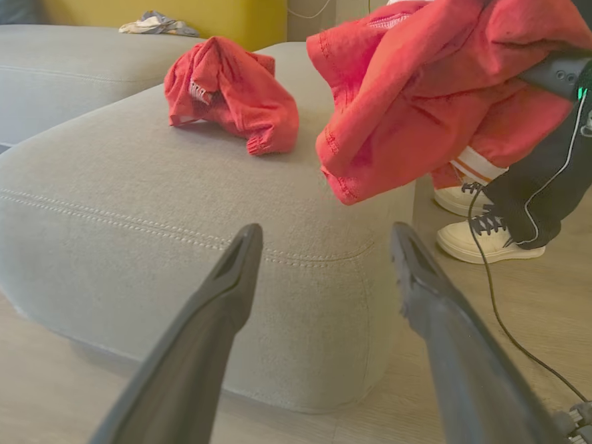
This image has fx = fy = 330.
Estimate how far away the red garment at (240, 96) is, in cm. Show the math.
Actual span ≈ 17.0 cm
Opposite edges: (169, 70), (298, 118)
Span in the image = √((298 - 169)² + (118 - 70)²) = 138 px
Depth = focal length × actual span / span in the image = 330 × 17.0 / 138 = 40.7 cm
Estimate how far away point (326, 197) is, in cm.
36.0
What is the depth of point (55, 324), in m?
0.44
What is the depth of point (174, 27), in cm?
107.8
